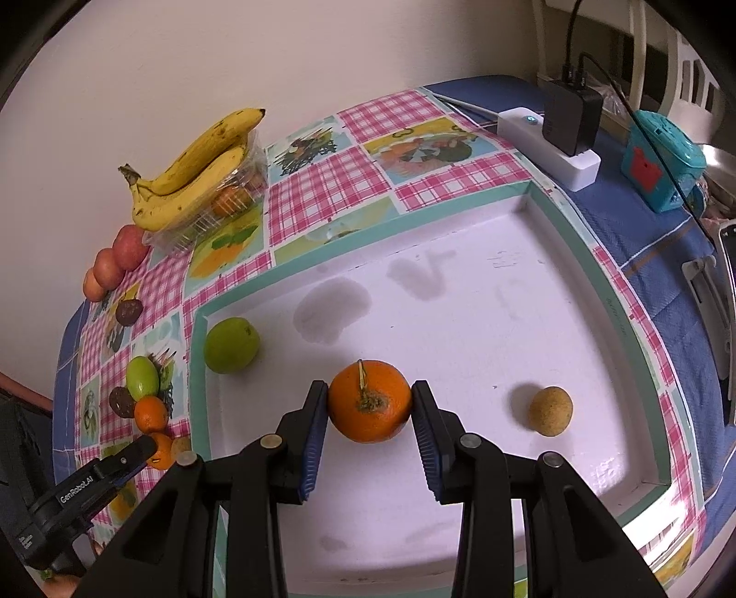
Straight-line distance, the orange @ (370,400) to the surface at (332,231): 16.5 cm.
The estimated depth of the tray @ (590,284) from the camera is 13.6 cm.
The camera sees the green fruit @ (232,345) at a depth of 17.7 cm.
Between the surface at (332,231) and the small brown fruit @ (550,411), the one closer to the camera is the small brown fruit @ (550,411).
